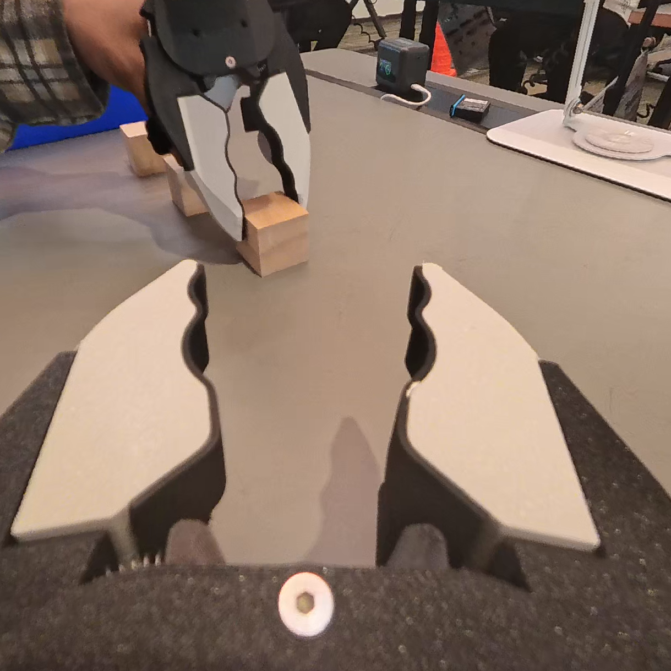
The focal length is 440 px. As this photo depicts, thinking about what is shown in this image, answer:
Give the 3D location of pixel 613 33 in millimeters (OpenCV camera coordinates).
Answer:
(1044, -1159, 1654)

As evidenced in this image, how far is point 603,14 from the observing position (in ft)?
5.275

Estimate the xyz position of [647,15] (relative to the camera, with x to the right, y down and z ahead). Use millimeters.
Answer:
(766, -800, 1081)

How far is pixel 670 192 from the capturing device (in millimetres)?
393

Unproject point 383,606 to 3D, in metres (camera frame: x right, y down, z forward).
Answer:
(0.005, 0.029, 0.052)

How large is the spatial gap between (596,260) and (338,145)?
28.4 centimetres

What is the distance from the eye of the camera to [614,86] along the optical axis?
119.4cm

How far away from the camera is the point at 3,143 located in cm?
29.0

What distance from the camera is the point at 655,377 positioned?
24.5 cm

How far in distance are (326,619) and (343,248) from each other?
29.0 cm

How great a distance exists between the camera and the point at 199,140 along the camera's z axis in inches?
9.77

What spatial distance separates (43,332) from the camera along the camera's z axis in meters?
0.253

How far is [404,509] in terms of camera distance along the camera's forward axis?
3.09 inches

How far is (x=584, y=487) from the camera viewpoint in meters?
0.071

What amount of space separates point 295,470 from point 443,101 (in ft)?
1.883
